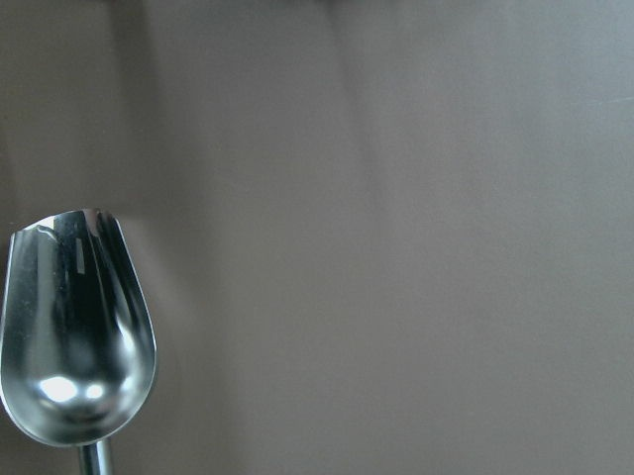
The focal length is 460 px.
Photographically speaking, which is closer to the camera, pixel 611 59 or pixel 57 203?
pixel 57 203

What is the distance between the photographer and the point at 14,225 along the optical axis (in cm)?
31.5

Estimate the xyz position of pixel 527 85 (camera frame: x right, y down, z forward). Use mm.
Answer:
(152, -110, 334)

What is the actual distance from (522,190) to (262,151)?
0.192m

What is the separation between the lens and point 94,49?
315 mm

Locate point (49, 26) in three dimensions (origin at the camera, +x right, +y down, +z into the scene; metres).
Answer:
(-0.185, -0.144, 0.313)

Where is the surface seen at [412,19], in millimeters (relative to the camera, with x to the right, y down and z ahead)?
(67, -155, 328)

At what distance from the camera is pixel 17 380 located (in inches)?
11.15

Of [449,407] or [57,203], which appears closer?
[57,203]

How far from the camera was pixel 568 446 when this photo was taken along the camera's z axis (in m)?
0.343

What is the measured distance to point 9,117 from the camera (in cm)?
31.3

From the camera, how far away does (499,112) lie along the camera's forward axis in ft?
1.092

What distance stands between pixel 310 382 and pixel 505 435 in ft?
0.497

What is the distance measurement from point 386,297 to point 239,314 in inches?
4.20

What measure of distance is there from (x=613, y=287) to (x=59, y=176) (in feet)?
1.338

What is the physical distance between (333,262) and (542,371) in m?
0.176

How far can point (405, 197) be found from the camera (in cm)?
33.1

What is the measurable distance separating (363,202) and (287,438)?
0.179m

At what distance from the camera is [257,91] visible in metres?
0.323

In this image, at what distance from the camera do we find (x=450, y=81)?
1.084 ft
